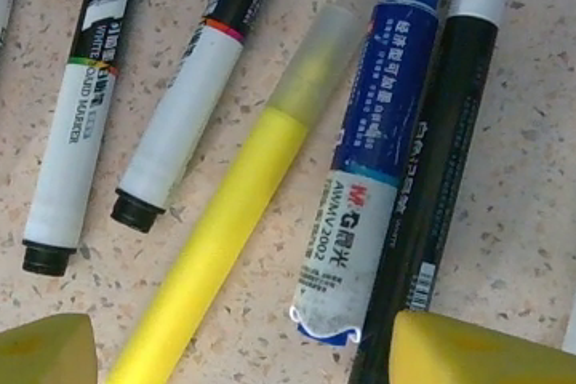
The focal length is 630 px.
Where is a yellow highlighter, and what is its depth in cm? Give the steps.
Location: (146, 362)
Opposite edges: (216, 194), (257, 218)
Apparent size = sqrt((257 - 216)**2 + (218 - 194)**2) = 48 px
Real size ~ 1.4 cm
Depth = focal length * real size / apparent size = 630 * 1.4 / 48 = 18.4 cm
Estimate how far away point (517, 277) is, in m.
0.172
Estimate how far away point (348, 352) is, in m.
0.176
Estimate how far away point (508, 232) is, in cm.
17.5
